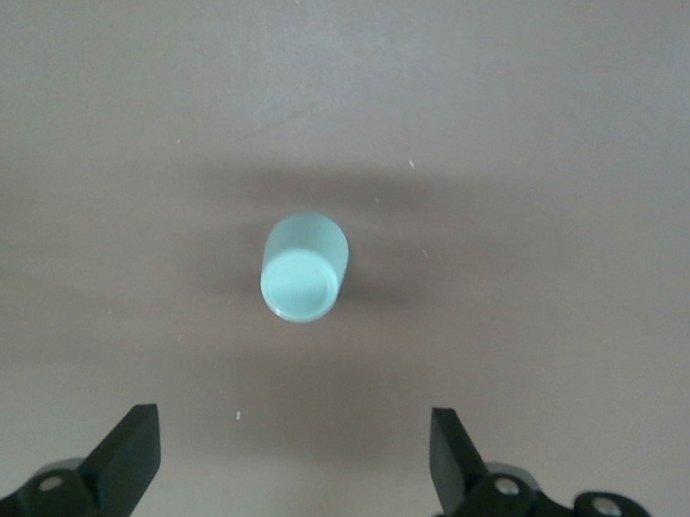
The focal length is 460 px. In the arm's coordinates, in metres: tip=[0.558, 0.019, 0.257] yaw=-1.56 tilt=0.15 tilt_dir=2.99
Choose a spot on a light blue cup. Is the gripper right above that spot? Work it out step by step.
Light blue cup: pixel (306, 245)
Spot straight below the gripper: (317, 270)
Gap right in the picture ≈ -0.007 m
Gap up in the picture ≈ 0.015 m
Picture right, in the arm's axes = (cos(yaw), sin(yaw)) = (cos(-1.56), sin(-1.56)) = (0.011, -1.000)
Picture up, in the arm's axes = (-sin(yaw), cos(yaw)) = (1.000, 0.011)
Move = gap right · picture right + gap up · picture up = -0.007 · (0.011, -1.000) + 0.015 · (1.000, 0.011) = (0.015, 0.007) m
Goal = tip + move = (0.558, 0.019) + (0.015, 0.007) = (0.573, 0.026) m
Length of the move = √(0.015² + 0.007²) = 0.017 m
Lined up (within 0.02 m)? 0.017 < 0.02, so yes
